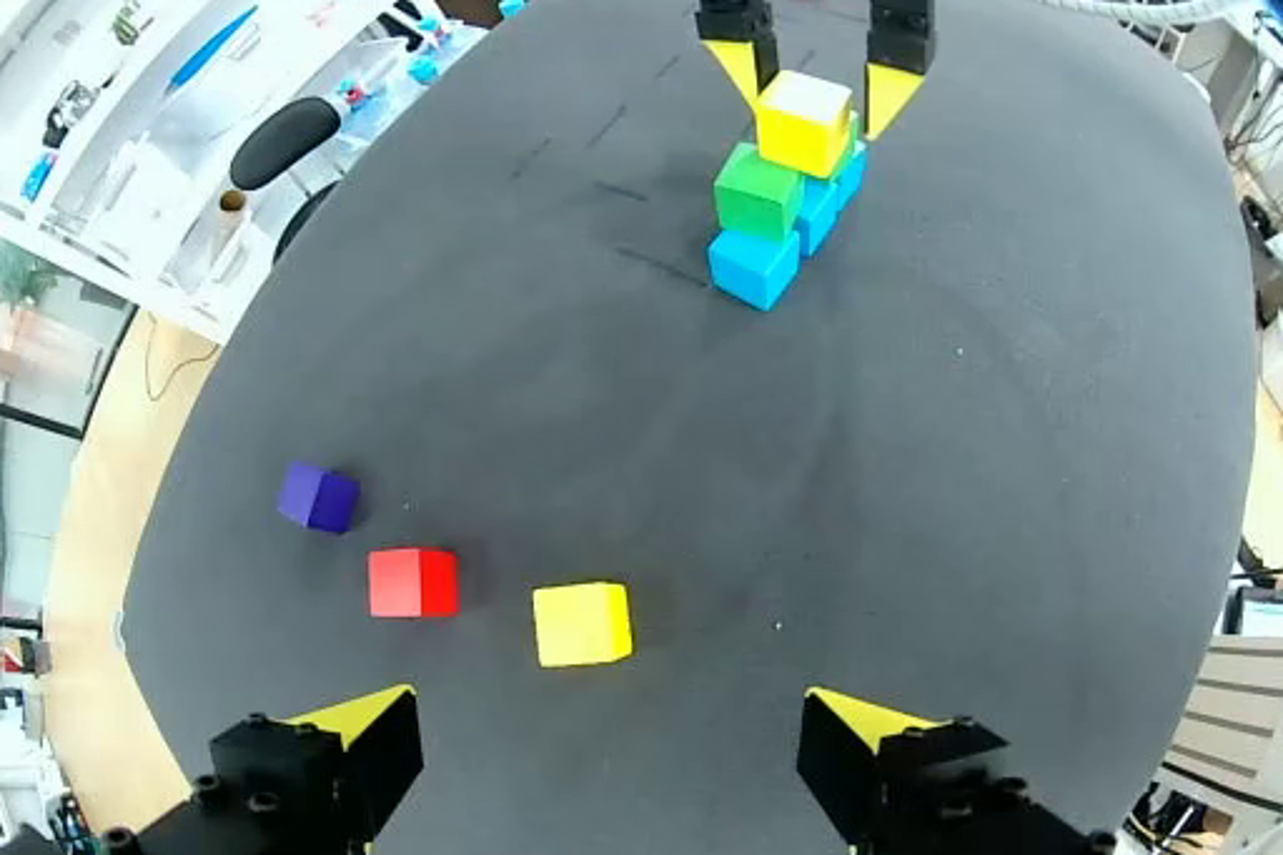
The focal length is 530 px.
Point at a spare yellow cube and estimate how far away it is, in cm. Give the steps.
Position in the image: (582, 623)
Edges: (579, 585), (587, 665)
Apparent size = √((587 − 579)² + (665 − 585)²) = 80 px
True size ≈ 3.0 cm
Depth = focal length × true size / apparent size = 530 × 3.0 / 80 = 19.9 cm
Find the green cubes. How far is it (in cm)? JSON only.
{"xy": [758, 189], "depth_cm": 17.6}
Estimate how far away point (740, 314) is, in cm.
22.9
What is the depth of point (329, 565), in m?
0.268
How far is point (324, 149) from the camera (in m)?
0.938
